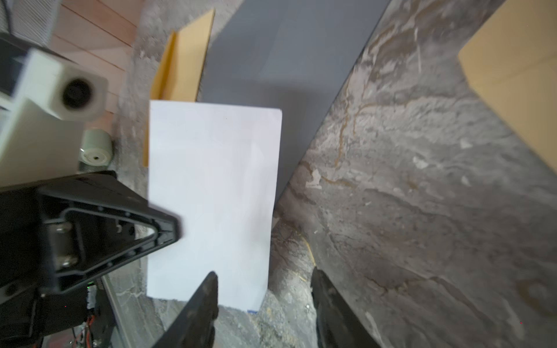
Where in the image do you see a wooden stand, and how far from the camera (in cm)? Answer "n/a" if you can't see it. n/a
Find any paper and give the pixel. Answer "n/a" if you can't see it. (211,195)
